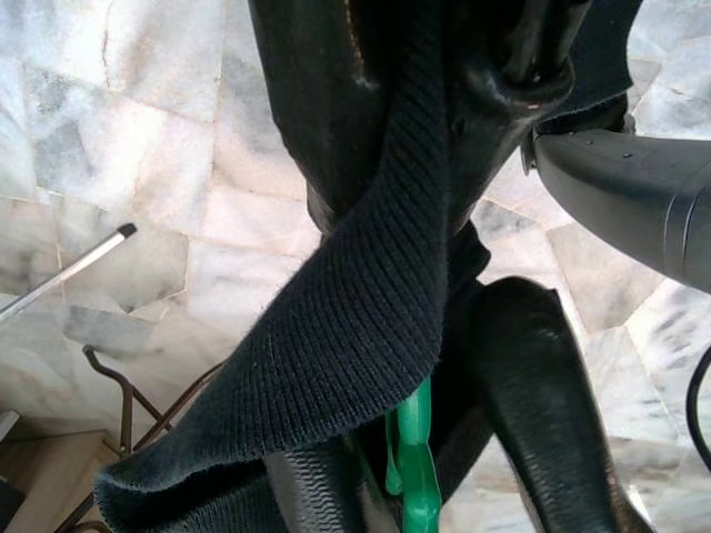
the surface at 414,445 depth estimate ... 8.6 centimeters
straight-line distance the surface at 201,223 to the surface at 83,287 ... 37.1 centimeters
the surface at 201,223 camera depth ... 91.5 centimeters
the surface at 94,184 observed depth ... 87.2 centimeters
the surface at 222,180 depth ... 85.5 centimeters
